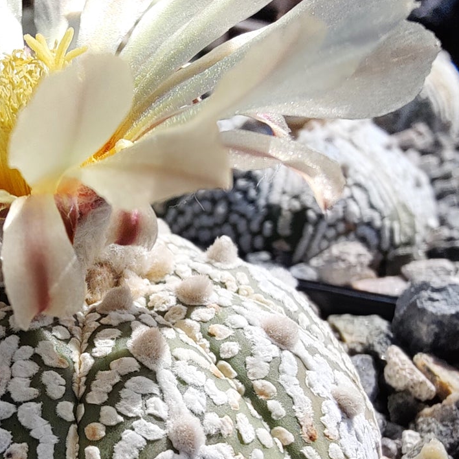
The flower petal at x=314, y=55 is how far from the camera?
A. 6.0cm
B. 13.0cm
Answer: B
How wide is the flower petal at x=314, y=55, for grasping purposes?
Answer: 1.1cm
